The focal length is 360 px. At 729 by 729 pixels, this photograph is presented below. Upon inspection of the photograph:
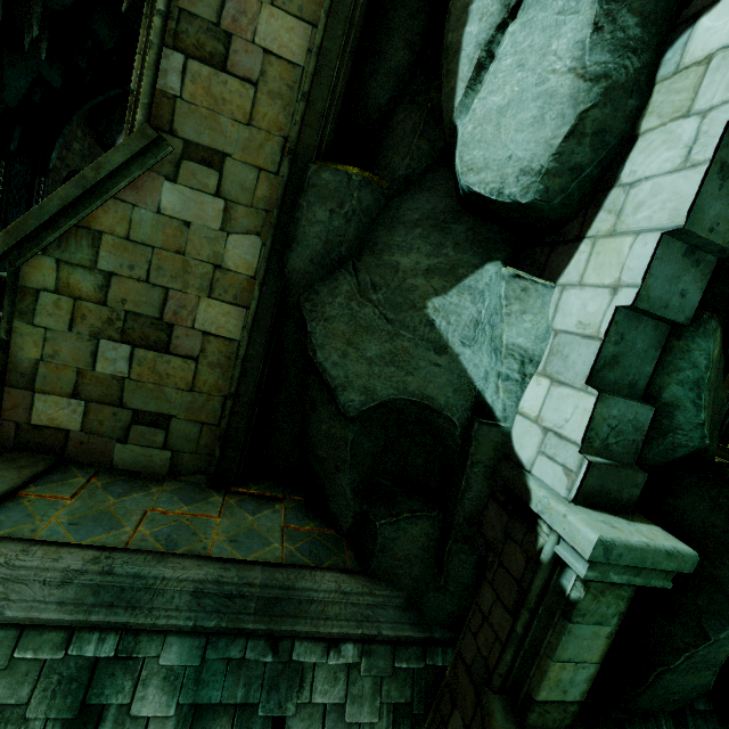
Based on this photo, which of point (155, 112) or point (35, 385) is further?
point (35, 385)

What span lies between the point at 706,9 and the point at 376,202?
2989 mm

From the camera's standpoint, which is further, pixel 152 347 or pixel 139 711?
pixel 152 347

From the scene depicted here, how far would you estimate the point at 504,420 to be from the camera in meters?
3.56

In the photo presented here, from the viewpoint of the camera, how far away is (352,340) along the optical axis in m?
4.16

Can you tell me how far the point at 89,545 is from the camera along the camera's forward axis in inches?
140

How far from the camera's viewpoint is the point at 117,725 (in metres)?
3.03

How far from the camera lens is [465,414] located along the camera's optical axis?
3789mm

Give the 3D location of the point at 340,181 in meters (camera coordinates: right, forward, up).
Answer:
(-0.28, 4.23, 2.12)

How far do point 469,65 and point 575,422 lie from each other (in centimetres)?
359

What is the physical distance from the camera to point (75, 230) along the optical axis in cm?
410

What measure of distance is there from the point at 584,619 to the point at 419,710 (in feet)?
7.57

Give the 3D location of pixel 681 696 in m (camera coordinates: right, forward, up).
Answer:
(3.03, 3.48, -3.17)

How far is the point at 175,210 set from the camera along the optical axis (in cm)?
425

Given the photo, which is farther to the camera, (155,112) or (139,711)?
(155,112)

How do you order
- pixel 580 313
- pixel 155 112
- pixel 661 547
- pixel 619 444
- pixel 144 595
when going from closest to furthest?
pixel 661 547 < pixel 619 444 < pixel 580 313 < pixel 144 595 < pixel 155 112

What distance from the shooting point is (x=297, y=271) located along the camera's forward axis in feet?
14.9

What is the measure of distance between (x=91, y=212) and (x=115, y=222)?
25 cm

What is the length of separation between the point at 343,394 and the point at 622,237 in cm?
285

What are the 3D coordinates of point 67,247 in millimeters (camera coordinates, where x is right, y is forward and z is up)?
(-3352, 4117, 1319)

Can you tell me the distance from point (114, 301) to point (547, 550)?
5.09 m

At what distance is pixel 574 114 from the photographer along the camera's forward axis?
2.99m

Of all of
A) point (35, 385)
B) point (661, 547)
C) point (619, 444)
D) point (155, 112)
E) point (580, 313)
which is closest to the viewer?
point (661, 547)
